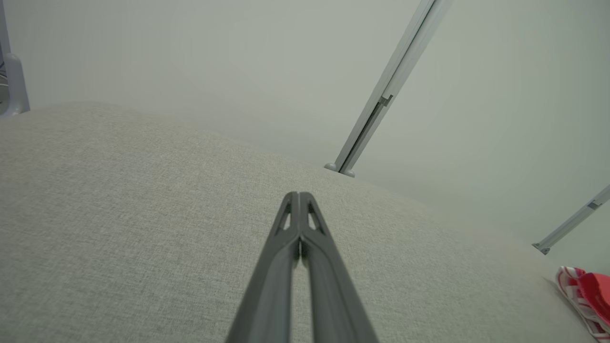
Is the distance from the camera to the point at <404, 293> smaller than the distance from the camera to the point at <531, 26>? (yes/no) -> Yes.
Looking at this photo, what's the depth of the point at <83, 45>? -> 58.4 cm.
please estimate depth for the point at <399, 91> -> 67.4 cm.
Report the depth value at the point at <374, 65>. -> 63.5 cm.
